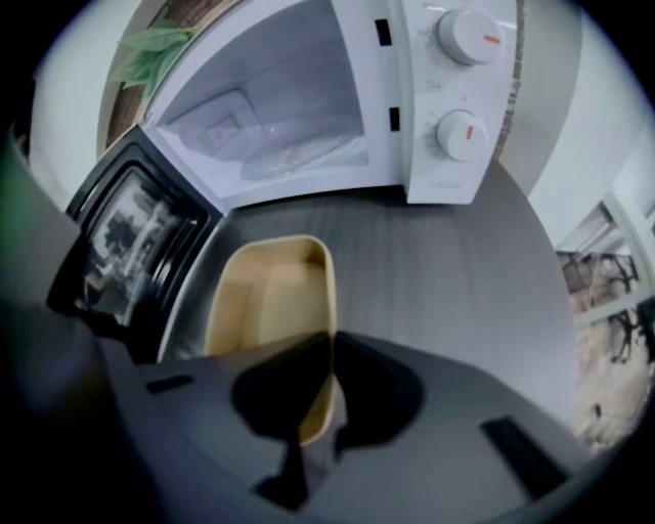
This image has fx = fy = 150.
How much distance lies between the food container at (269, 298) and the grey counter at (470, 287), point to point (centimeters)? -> 20.4
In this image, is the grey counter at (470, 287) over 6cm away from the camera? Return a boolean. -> True
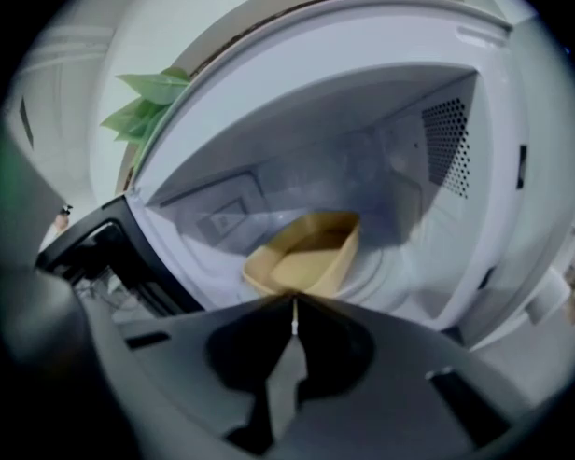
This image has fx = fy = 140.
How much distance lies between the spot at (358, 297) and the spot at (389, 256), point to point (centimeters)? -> 7.6
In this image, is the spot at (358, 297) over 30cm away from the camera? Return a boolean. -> False
